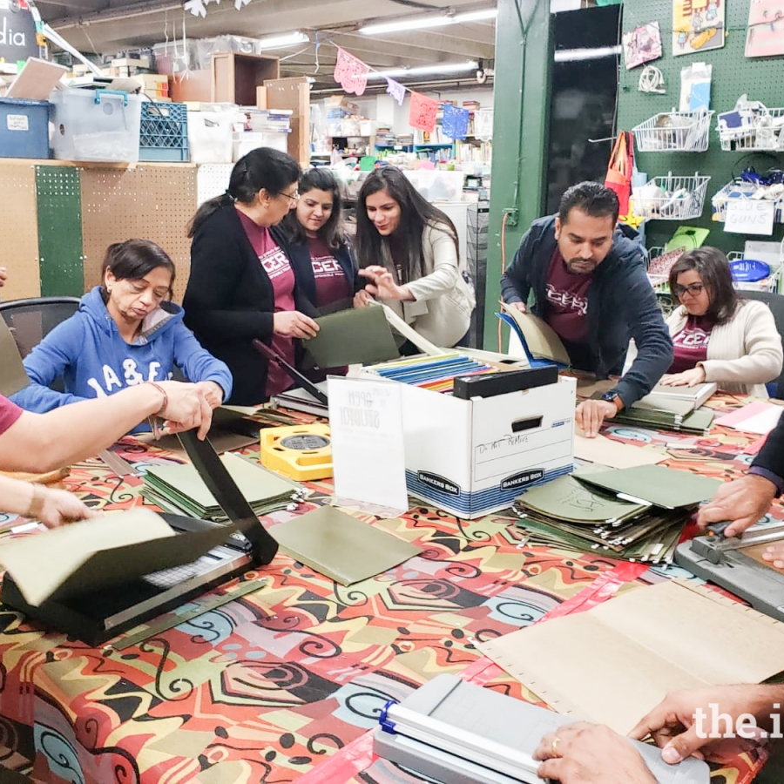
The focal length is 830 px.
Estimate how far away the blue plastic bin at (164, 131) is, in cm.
414.1
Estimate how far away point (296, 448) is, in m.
1.777
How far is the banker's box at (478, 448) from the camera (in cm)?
156.9
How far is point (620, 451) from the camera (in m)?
1.894
